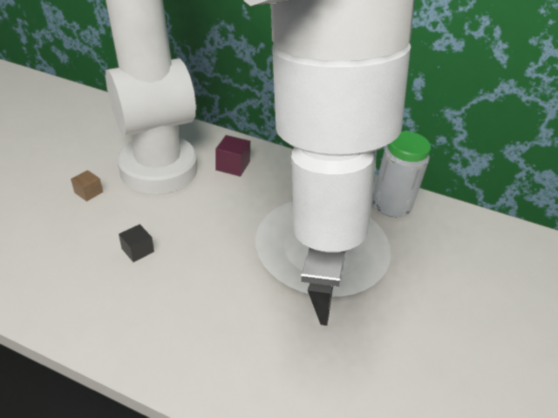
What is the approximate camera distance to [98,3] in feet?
4.23

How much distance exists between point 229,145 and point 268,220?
0.517 ft

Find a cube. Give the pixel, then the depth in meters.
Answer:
(86,185), 0.733 meters

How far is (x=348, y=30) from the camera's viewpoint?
227mm

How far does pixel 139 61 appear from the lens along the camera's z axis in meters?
0.66

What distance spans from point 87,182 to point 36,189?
0.09 m

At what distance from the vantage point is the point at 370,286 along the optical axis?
0.65m

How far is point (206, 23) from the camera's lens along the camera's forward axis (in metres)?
1.20

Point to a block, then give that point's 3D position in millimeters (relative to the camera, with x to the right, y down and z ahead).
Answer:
(233, 155), at (-73, -86, 795)

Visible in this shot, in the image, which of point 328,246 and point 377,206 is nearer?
point 328,246

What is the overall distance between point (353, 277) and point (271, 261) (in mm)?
111

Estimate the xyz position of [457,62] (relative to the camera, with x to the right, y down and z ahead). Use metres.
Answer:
(0.365, -0.301, 1.016)

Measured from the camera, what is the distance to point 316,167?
263mm

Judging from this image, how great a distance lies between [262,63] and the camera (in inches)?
47.28

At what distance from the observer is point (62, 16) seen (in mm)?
1368

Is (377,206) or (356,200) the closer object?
(356,200)

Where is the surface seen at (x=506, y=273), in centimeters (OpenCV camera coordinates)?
(32.1, 9.2, 70.0)

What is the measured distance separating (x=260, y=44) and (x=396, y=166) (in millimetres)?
608

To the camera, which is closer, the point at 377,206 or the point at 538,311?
the point at 538,311
